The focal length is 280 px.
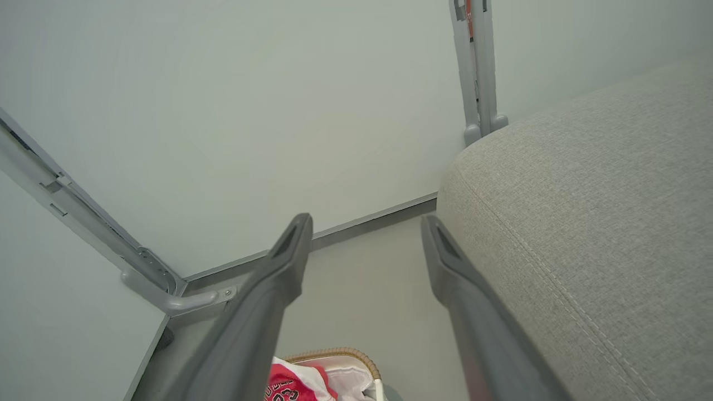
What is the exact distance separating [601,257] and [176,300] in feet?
3.007

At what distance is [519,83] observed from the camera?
634 mm

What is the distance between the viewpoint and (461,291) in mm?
75

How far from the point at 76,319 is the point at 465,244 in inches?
30.89

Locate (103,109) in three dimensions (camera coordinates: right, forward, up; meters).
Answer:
(-0.556, 0.577, 0.200)

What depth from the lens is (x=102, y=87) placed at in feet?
1.804

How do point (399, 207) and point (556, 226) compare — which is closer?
point (556, 226)

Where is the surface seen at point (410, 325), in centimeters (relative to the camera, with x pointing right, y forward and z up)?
(11.8, 58.5, -26.9)

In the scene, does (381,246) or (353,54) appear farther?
(381,246)

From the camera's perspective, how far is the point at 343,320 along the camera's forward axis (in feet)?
2.147

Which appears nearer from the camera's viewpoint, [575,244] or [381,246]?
[575,244]

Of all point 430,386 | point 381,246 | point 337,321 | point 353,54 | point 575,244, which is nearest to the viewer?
point 575,244

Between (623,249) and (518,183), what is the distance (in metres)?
0.121

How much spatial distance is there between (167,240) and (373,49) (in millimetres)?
768

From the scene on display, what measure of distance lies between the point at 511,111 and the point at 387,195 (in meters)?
0.374

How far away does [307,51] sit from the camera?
0.563 meters

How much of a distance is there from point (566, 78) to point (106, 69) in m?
1.017

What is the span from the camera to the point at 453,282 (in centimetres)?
7.9

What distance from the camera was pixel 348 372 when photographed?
1.459ft

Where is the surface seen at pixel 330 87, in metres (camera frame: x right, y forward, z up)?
(-0.057, 0.606, 0.252)

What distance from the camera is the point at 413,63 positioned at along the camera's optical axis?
595 millimetres

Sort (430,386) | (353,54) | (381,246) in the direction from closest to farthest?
(430,386) < (353,54) < (381,246)

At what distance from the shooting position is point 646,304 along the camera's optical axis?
176mm
